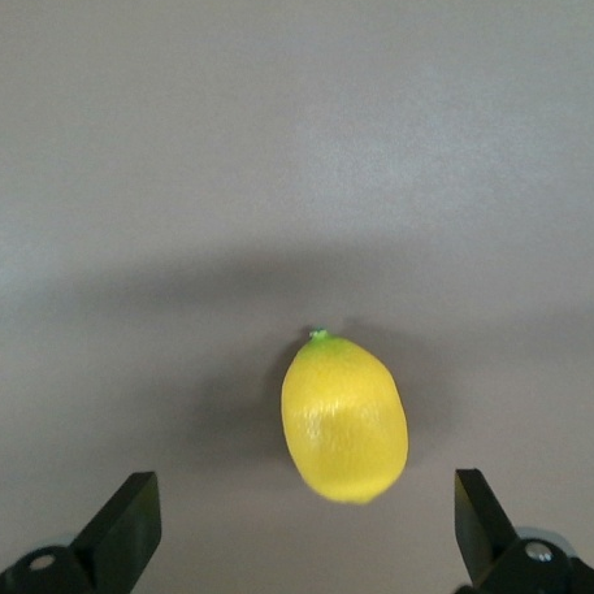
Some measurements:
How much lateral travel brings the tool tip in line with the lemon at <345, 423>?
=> right: 0.013 m
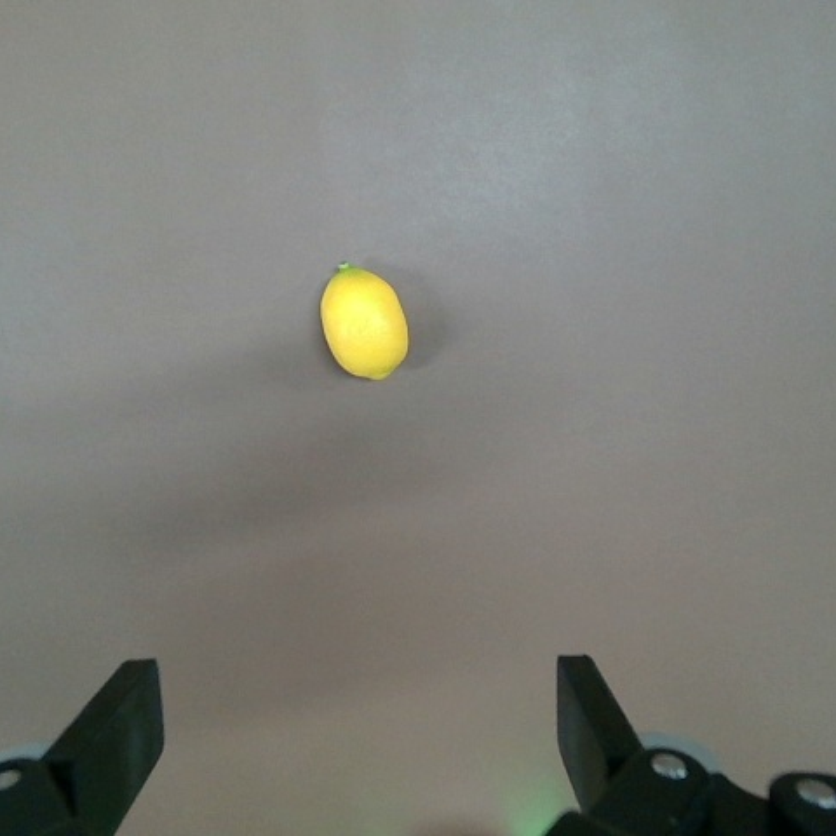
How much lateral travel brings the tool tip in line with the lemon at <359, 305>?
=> left: 0.019 m
